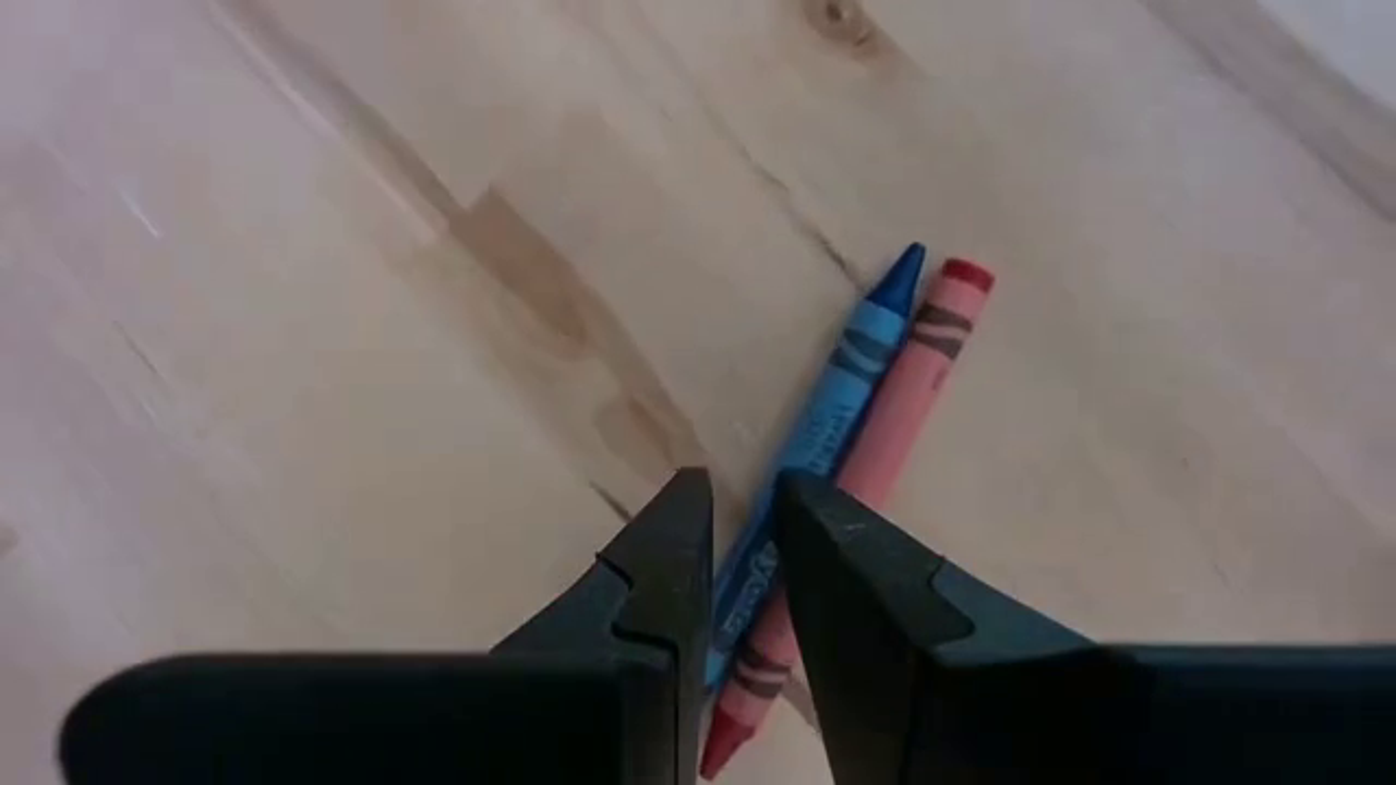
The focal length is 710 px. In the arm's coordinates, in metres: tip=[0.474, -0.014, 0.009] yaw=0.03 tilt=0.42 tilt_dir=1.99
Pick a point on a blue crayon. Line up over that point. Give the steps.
Blue crayon: pixel (853, 373)
Where the gripper would land: (763, 502)
Offset right in the picture ≈ 0.015 m
Offset up in the picture ≈ 0.021 m
Picture right, in the arm's axes = (cos(yaw), sin(yaw)) = (cos(0.03), sin(0.03)) = (1.000, 0.030)
Picture up, in the arm's axes = (-sin(yaw), cos(yaw)) = (-0.030, 1.000)
Move = offset right · picture right + offset up · picture up = 0.015 · (1.000, 0.030) + 0.021 · (-0.030, 1.000) = (0.014, 0.021) m
New position = tip + move = (0.474, -0.014) + (0.014, 0.021) = (0.488, 0.007) m
Distance to move = √(0.014² + 0.021²) = 0.025 m
Already lined up (within 0.02 m)? 0.025 ≥ 0.02, so no
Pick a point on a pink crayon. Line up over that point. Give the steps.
Pink crayon: pixel (934, 349)
Where the gripper would land: (763, 502)
Offset right in the picture ≈ 0.027 m
Offset up in the picture ≈ 0.024 m
Picture right, in the arm's axes = (cos(yaw), sin(yaw)) = (cos(0.03), sin(0.03)) = (1.000, 0.030)
Picture up, in the arm's axes = (-sin(yaw), cos(yaw)) = (-0.030, 1.000)
Move = offset right · picture right + offset up · picture up = 0.027 · (1.000, 0.030) + 0.024 · (-0.030, 1.000) = (0.026, 0.025) m
New position = tip + move = (0.474, -0.014) + (0.026, 0.025) = (0.500, 0.011) m
Distance to move = √(0.026² + 0.025²) = 0.036 m
Already lined up (within 0.02 m)? 0.036 ≥ 0.02, so no
